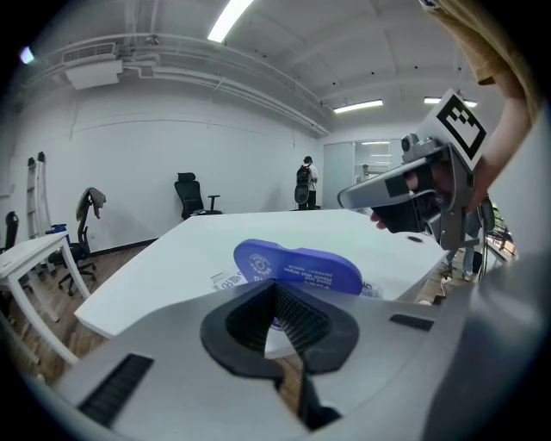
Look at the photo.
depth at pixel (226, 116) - 7 ft
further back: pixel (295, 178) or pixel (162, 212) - pixel (295, 178)
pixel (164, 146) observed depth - 5 ft
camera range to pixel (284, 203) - 13 ft
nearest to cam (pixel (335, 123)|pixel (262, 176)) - pixel (262, 176)
